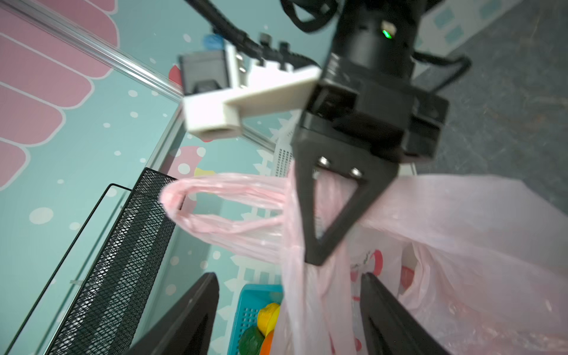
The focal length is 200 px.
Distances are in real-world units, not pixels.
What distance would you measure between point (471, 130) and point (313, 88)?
0.357 meters

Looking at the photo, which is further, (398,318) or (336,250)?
(336,250)

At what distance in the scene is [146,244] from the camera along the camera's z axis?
437mm

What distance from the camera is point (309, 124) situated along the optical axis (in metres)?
0.117

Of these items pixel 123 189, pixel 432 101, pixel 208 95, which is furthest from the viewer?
pixel 123 189

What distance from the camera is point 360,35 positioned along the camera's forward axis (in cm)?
12.1

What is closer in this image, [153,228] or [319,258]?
[319,258]

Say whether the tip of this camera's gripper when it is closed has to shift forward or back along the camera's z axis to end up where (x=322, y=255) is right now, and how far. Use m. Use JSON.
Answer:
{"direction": "forward", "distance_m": 0.033}

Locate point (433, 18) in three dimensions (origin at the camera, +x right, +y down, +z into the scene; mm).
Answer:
(302, -295, 409)

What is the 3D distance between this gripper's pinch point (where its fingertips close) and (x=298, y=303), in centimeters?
3.4

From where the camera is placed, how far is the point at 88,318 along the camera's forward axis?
0.351 m

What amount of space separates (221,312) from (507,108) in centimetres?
68.7

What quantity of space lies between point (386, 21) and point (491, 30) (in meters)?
0.421

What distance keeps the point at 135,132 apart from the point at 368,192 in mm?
635

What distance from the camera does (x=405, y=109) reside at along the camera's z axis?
9.2 centimetres

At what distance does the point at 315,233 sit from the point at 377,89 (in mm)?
84

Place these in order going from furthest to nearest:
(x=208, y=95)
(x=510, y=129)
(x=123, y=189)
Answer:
(x=123, y=189) → (x=510, y=129) → (x=208, y=95)

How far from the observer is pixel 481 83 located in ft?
1.111

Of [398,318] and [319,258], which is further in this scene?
[319,258]

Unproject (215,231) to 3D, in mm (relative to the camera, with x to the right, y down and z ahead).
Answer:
(-44, 34, 120)

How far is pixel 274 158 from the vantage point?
711 mm

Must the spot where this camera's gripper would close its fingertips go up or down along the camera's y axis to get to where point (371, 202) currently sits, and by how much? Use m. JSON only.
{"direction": "up", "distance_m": 0.033}

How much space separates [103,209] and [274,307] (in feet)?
1.487

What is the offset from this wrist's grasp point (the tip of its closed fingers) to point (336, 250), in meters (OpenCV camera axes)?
(0.034, -0.001, 0.041)

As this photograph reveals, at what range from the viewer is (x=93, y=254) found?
414 millimetres

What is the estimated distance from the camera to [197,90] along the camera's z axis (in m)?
0.118

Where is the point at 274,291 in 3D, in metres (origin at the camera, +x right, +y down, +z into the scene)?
(-0.029, 0.242, 0.427)
